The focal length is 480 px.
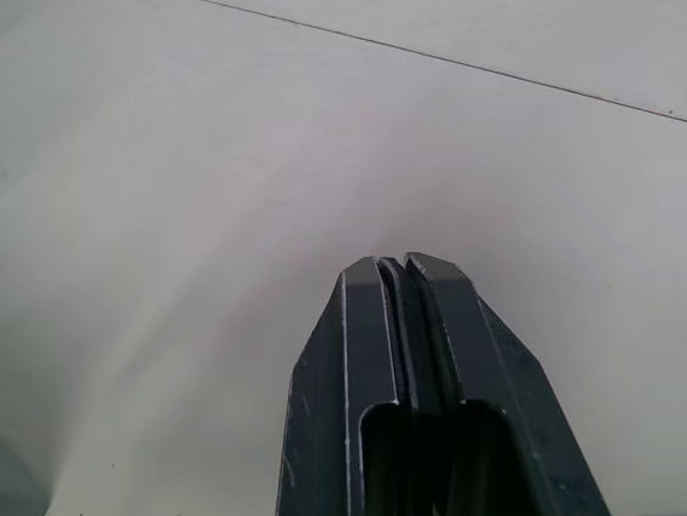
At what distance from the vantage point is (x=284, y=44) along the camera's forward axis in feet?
0.570

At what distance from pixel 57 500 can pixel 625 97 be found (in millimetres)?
175

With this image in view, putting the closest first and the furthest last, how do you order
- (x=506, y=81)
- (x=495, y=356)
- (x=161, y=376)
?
(x=495, y=356)
(x=161, y=376)
(x=506, y=81)

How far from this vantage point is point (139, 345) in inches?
4.33

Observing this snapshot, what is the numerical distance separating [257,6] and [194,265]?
4.89 inches

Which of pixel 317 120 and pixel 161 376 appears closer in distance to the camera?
pixel 161 376

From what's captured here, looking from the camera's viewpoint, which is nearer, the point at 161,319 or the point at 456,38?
the point at 161,319

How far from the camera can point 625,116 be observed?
0.132 meters

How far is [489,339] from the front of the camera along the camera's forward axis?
6.4 cm

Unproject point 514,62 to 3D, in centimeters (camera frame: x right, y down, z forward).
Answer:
(5.4, -6.2, 15.0)

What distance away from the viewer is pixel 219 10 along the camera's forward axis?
19.4cm

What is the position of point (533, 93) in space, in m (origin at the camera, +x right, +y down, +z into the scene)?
(0.057, -0.049, 0.141)

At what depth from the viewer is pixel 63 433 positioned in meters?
0.113

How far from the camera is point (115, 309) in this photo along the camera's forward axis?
0.385 feet

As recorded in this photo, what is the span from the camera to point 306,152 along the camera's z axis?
0.460 ft

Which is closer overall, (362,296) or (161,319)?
(362,296)

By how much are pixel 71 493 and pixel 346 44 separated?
155mm

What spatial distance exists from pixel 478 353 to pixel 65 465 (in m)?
0.096

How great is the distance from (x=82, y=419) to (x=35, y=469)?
1.8 centimetres

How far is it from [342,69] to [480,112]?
1.98 inches

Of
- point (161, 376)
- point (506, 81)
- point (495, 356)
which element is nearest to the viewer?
point (495, 356)

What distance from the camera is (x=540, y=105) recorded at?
0.452 ft

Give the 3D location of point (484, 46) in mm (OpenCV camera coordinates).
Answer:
(47, -70, 157)
